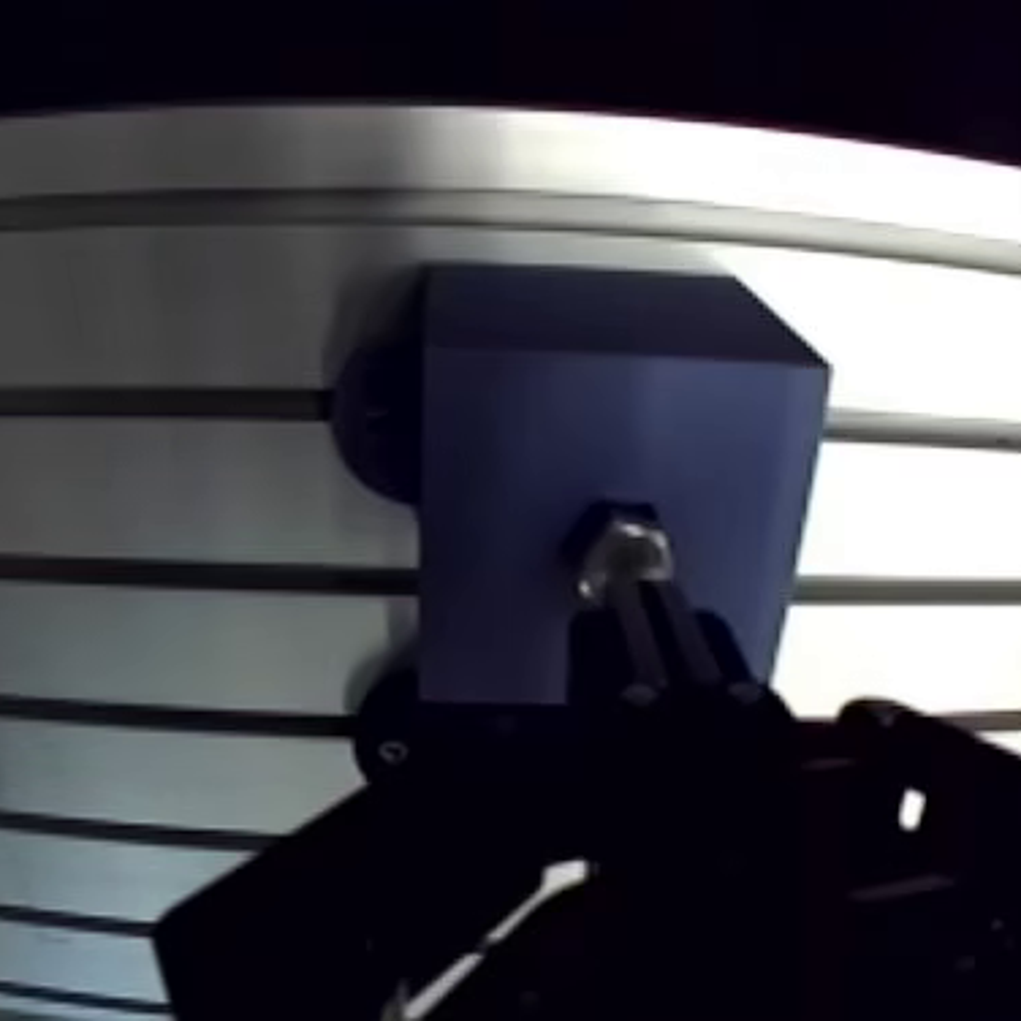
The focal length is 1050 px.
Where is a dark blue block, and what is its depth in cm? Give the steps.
Position in the image: (620, 384)
Endpoints: (422, 484), (810, 484)
Apparent size = 810 − 422 = 388 px
True size ≈ 7.3 cm
Distance from the camera = focal length × true size / apparent size = 1050 × 7.3 / 388 = 19.8 cm
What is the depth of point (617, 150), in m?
0.228
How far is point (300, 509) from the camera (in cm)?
27.0
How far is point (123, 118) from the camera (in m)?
0.223
